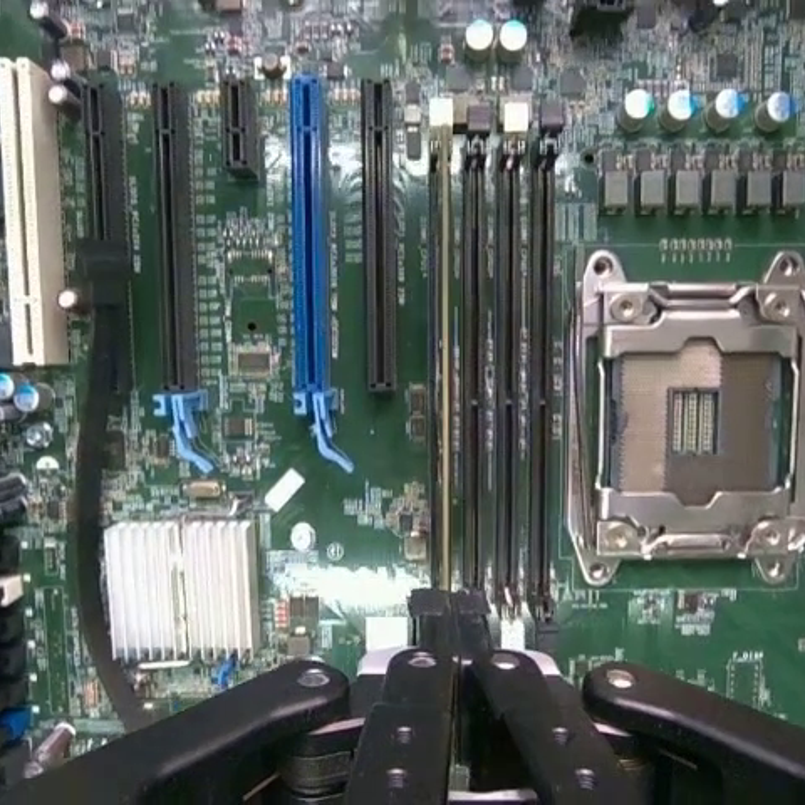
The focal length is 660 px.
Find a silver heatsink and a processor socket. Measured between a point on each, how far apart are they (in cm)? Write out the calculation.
Silver heatsink: at (183, 599), depth ≈ 20.3 cm
Processor socket: at (693, 386), depth ≈ 20.0 cm
Difference in the image plane ≈ 16.9 cm
Depth difference = 20.3 − 20.0 = 0.3 cm
Distance = √(difference in the image plane² + depth difference²) = √(16.9² + 0.3²) = 16.9 cm
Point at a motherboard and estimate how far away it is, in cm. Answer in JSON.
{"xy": [363, 302], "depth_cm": 20.1}
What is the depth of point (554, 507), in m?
0.205
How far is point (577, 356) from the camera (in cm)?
19.7
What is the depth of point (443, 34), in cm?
19.4
